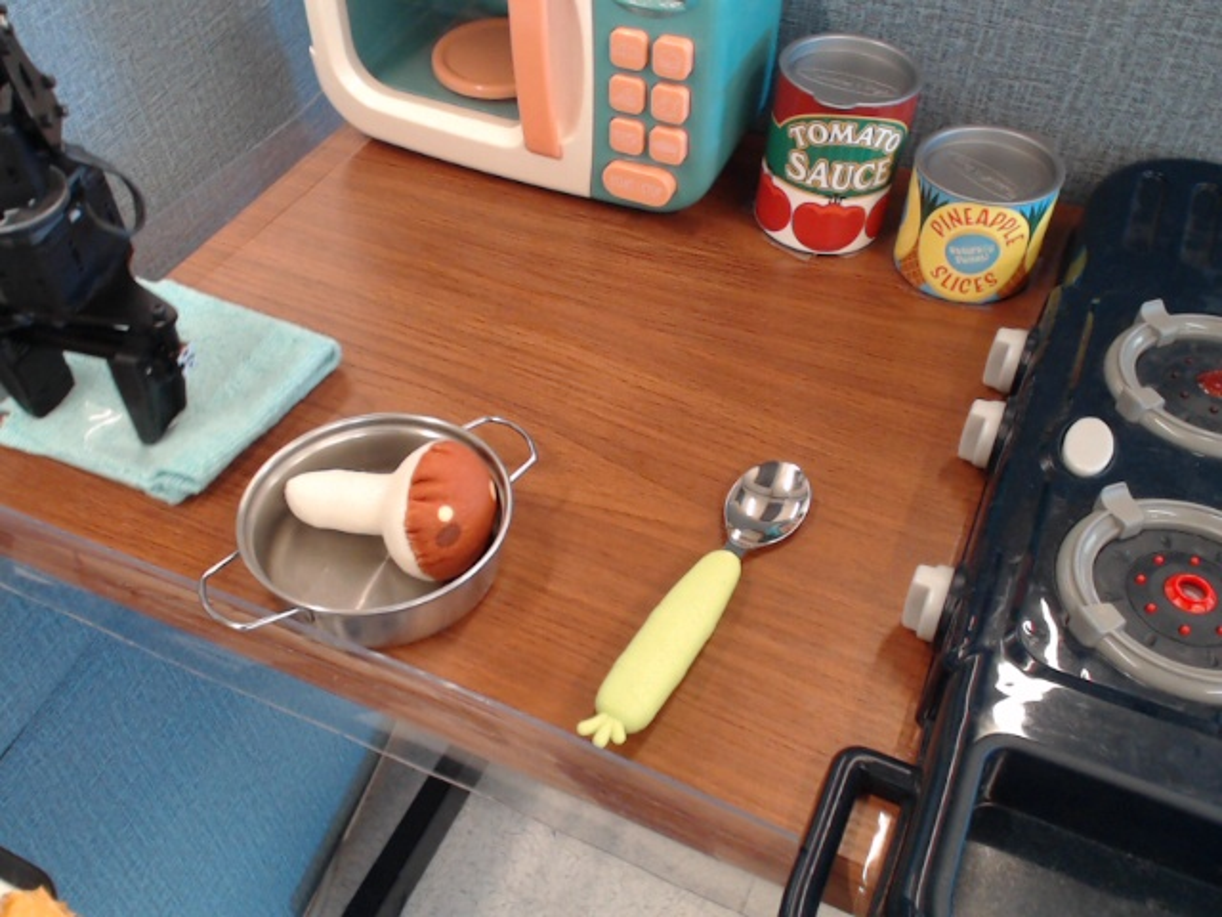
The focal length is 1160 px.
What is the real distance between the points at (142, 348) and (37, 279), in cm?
4.4
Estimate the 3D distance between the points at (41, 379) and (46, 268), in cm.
8.5
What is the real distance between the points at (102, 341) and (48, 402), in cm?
6.1
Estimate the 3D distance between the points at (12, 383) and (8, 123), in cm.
13.1
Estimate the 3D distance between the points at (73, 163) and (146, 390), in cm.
8.9
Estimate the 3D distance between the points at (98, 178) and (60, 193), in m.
0.023
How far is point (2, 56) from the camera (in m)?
0.371
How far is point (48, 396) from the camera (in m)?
0.502
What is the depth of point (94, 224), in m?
0.447
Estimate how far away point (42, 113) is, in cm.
40.4
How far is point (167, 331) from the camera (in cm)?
45.0
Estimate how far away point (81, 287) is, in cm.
44.7
